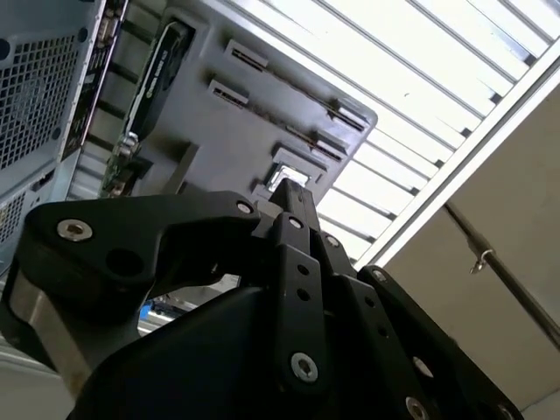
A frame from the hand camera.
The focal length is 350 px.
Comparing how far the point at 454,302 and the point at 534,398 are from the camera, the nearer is the point at 454,302.
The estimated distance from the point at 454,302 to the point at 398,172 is 1.523 metres.
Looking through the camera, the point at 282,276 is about 0.085 metres away.
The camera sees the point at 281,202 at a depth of 0.144 metres.
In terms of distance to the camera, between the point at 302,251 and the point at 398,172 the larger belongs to the point at 398,172.
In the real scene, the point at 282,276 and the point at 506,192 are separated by 1.486 metres, point to point.
